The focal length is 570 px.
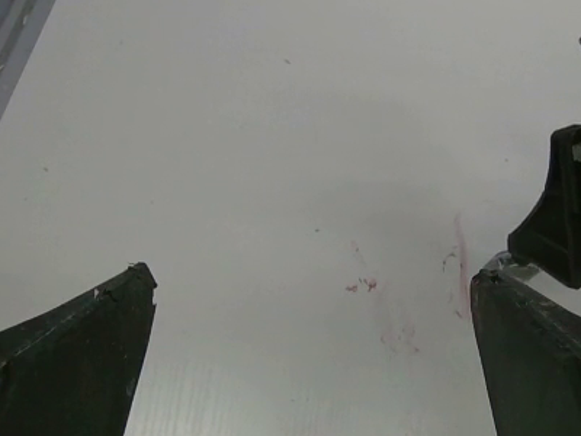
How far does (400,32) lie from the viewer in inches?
23.13

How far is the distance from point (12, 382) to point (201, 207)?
37.7 cm

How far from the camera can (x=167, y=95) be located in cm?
51.2

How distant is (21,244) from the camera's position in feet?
1.415

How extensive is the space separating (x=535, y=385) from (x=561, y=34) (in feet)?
2.062

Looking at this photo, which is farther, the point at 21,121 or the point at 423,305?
the point at 21,121

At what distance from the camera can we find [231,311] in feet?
1.392

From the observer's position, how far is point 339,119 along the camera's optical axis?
0.521 metres

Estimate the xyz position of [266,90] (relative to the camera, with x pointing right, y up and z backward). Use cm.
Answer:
(-2.2, 11.7, -52.7)

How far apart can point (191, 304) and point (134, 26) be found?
283mm

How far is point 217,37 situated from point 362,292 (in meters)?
0.286

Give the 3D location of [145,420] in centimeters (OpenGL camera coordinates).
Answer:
(-9.4, -13.3, -38.2)

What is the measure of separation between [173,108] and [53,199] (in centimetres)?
12.7

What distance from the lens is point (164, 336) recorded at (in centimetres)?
41.0

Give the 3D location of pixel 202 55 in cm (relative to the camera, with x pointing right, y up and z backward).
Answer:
(-8.2, 15.2, -53.9)

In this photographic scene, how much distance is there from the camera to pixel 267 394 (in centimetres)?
39.9

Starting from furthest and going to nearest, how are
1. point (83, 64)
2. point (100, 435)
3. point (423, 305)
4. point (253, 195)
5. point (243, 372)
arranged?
1. point (83, 64)
2. point (253, 195)
3. point (423, 305)
4. point (243, 372)
5. point (100, 435)

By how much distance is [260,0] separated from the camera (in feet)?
1.916

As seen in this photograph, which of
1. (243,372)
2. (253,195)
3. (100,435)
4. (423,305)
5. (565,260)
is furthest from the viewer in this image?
(253,195)

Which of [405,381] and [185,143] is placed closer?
[405,381]

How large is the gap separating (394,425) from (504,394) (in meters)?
0.300

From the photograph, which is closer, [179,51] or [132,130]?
[132,130]

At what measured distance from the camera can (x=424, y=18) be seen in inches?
23.70
